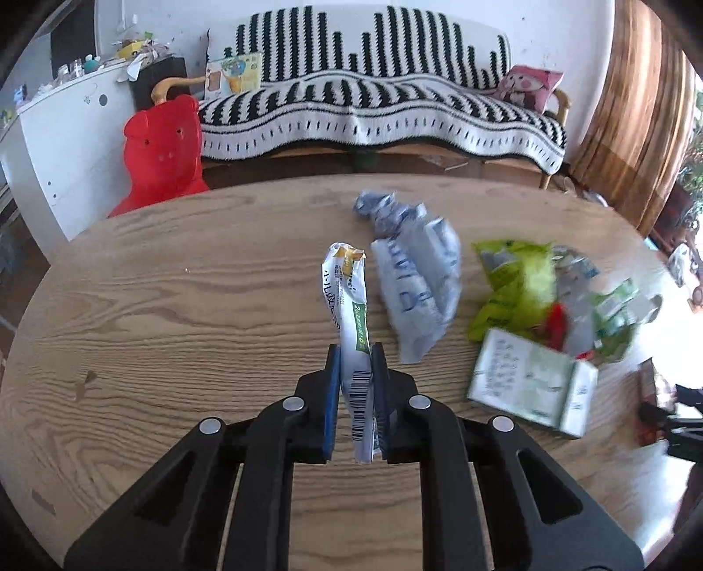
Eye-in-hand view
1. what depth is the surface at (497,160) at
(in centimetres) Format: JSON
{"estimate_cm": 82.7}
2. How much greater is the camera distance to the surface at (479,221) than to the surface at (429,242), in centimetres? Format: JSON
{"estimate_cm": 10.1}
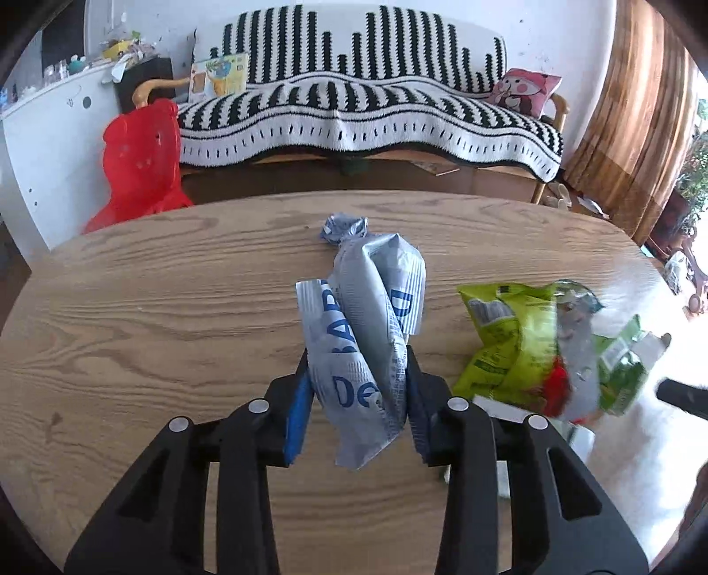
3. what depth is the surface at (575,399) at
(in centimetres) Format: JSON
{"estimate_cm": 11.7}
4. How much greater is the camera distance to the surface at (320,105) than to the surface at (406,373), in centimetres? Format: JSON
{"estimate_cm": 56.4}
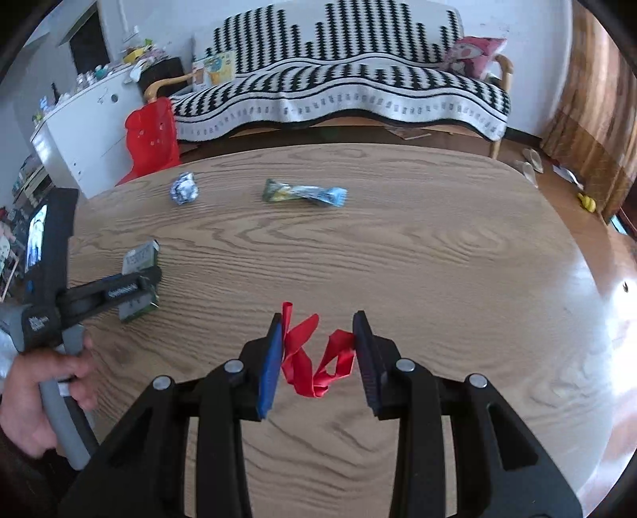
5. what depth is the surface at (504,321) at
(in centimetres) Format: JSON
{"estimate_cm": 16.7}
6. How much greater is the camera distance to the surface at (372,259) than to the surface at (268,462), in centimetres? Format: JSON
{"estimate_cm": 9.8}
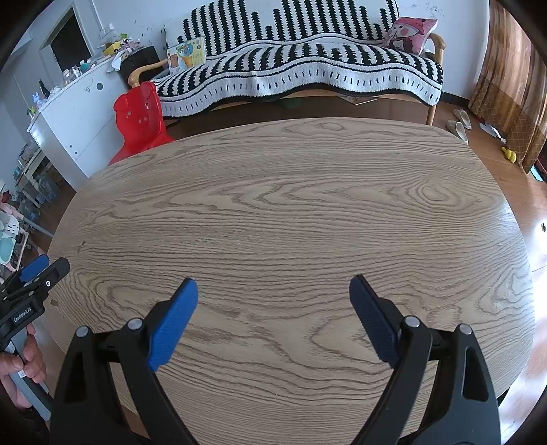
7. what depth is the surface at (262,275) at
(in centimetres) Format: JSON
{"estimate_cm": 22.3}
